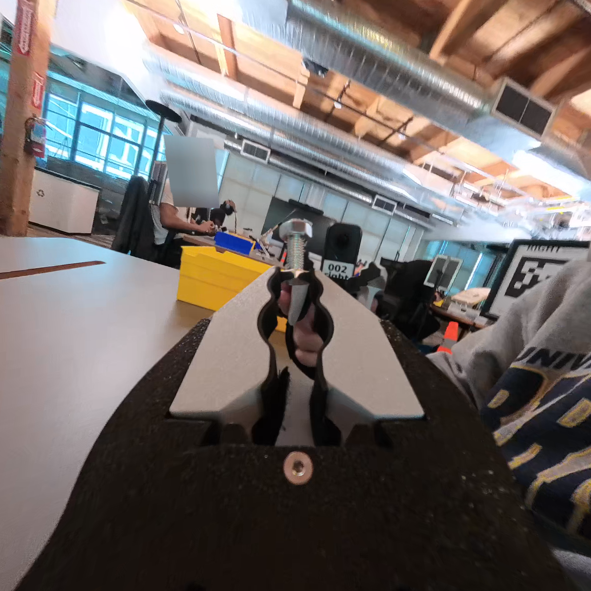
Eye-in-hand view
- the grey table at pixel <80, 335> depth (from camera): 268 mm
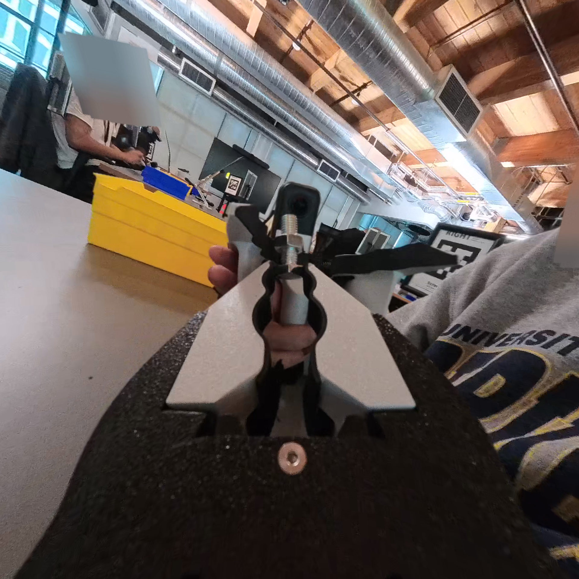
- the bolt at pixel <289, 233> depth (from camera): 135 mm
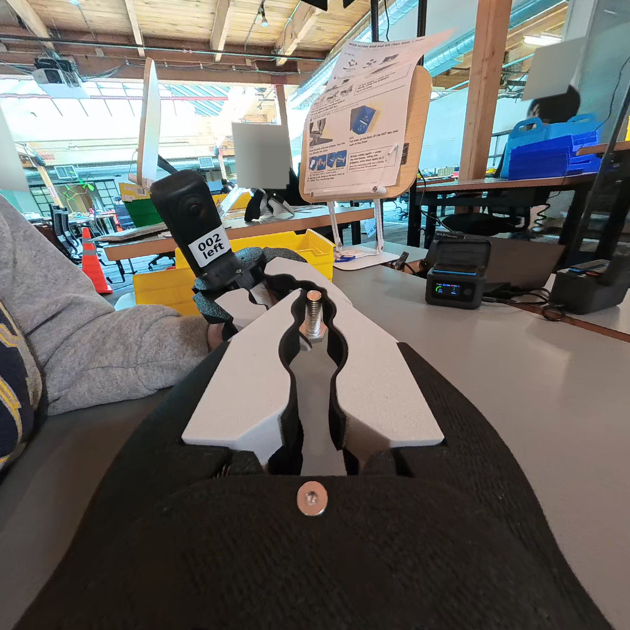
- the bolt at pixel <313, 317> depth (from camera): 145 mm
